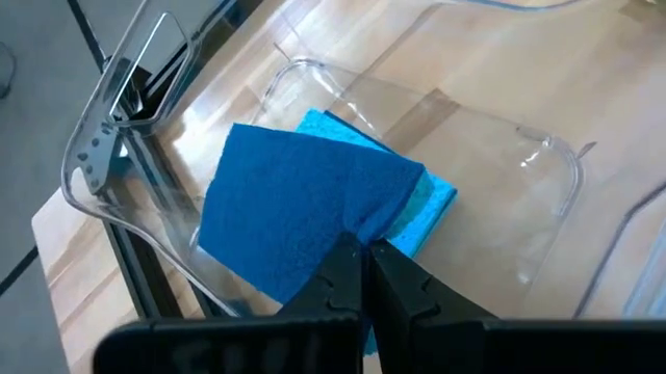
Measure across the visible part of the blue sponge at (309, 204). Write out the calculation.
Actual span ≈ 7.3 cm
Opposite edges: (274, 299), (333, 140)
Span in the image = √((333 - 274)² + (299 - 140)²) = 170 px
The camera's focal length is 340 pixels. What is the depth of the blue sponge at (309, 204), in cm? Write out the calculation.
Depth = focal length · actual span / span in the image = 340 · 7.3 / 170 = 14.6 cm
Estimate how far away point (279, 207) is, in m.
0.153
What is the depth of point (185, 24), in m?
0.347
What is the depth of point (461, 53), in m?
0.239
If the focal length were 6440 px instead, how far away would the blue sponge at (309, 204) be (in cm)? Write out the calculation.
Depth = focal length · actual span / span in the image = 6440 · 7.3 / 170 = 276.5 cm
